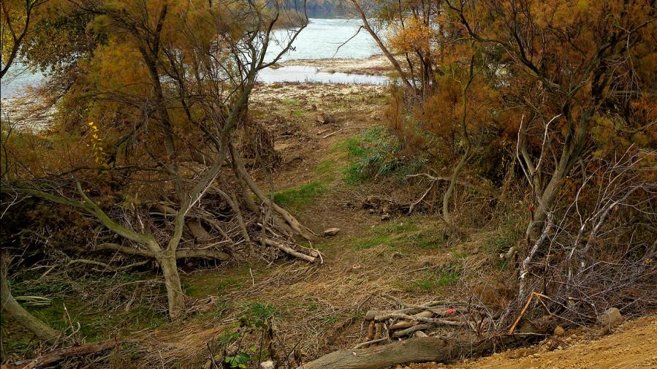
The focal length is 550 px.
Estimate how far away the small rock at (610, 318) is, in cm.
491.8
